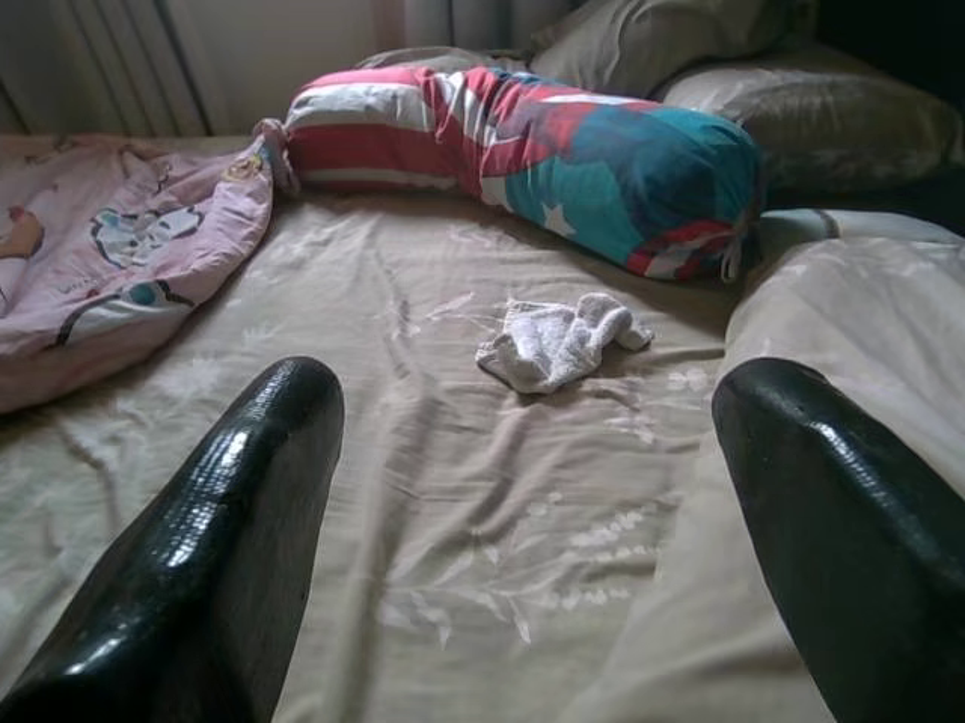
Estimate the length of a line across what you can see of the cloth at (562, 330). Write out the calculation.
Real size ≈ 17.3 cm
Endpoints: (485, 369), (620, 303)
Apparent size = √((620 − 485)² + (369 − 303)²) = 150 px
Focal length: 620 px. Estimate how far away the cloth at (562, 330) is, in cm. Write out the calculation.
Distance from the camera = focal length × real size / apparent size = 620 × 17.3 / 150 = 71.5 cm
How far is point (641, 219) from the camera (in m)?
0.726
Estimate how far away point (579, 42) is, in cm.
107.6
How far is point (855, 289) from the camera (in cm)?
57.0
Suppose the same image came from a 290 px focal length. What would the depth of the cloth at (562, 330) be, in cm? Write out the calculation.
Distance from the camera = focal length × real size / apparent size = 290 × 17.3 / 150 = 33.4 cm
